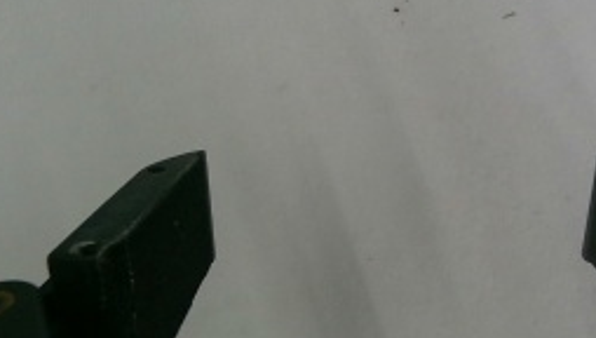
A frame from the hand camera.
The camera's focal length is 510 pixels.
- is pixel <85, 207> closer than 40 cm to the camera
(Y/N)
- Y
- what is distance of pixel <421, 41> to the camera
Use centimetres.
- 17.9 cm
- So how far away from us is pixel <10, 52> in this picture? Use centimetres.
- 19.2 cm
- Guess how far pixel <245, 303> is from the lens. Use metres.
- 0.168 m
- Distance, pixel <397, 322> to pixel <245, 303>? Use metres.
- 0.049 m
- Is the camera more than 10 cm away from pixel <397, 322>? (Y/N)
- Y
